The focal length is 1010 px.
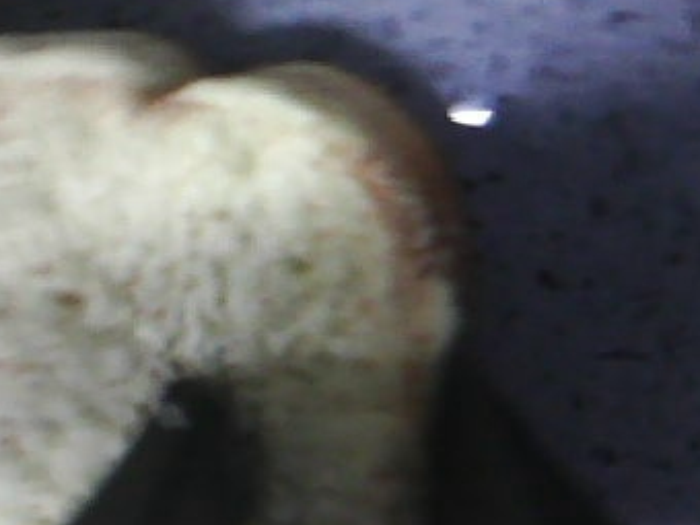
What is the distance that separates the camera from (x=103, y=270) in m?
0.102

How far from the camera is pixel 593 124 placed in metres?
0.119

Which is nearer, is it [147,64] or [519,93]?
[147,64]

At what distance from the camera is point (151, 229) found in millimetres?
101

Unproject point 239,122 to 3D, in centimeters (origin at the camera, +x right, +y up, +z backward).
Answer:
(-1.1, 1.4, -9.7)

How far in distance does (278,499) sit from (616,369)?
1.89 inches

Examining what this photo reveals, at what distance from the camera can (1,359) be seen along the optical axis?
0.349 ft

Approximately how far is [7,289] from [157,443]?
0.023m

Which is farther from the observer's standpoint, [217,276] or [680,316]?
[680,316]

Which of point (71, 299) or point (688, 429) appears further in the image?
point (688, 429)

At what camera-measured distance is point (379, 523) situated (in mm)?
102

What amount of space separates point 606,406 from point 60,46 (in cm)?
7.9

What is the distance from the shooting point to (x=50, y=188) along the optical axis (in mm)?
100

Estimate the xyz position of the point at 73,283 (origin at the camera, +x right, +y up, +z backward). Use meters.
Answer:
(-0.028, -0.002, -0.103)

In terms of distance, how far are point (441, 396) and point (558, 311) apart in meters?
0.027

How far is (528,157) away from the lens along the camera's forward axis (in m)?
0.122

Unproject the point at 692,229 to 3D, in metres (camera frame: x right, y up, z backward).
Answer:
(0.040, 0.004, -0.120)

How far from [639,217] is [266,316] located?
0.048m

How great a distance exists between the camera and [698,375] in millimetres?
126

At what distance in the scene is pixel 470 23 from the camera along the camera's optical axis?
11.9 centimetres

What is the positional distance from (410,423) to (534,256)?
3.4cm
